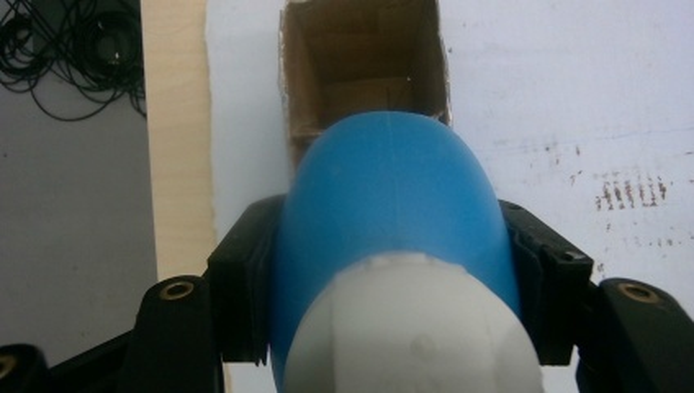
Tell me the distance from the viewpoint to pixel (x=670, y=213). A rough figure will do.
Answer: 15 in
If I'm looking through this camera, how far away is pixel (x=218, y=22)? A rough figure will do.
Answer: 17 in
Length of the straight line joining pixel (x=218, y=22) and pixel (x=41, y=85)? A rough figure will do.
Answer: 45 in
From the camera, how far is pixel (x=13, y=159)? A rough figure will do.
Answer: 46 in
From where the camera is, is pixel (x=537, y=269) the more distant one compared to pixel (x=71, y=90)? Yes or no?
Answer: No
